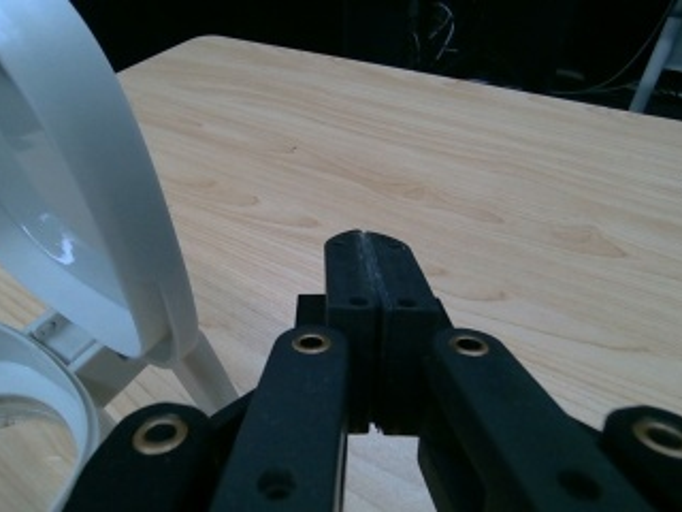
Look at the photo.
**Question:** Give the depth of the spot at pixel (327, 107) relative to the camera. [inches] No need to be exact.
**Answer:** around 16 in

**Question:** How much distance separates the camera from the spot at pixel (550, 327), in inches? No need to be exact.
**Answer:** around 9 in

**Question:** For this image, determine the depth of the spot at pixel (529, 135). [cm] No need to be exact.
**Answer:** around 35 cm

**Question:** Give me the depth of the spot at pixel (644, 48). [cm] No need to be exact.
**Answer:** around 142 cm

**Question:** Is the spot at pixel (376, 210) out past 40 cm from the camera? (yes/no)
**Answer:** no

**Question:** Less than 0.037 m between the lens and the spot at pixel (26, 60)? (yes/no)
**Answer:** no

